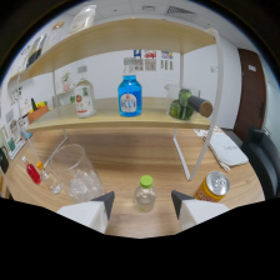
The point at column 148, row 54 further away than the wooden table seen at column 125, row 150?
yep
Estimate how far from the lens the light wooden shelf seen at column 113, row 120 is. I need it in millimeters. Digits only.
166
How much distance lies between the blue bottle seen at column 129, row 95 and the green jar seen at column 181, row 105, point to point (millimeters)? Digits only.
81
Is the green jar seen at column 181, row 105 less than 90 millimeters away from where the picture was taken?
nope
Looking at this photo, what's the depth of the green label seen at column 84, row 94 (millimeters)? Digits only.
157
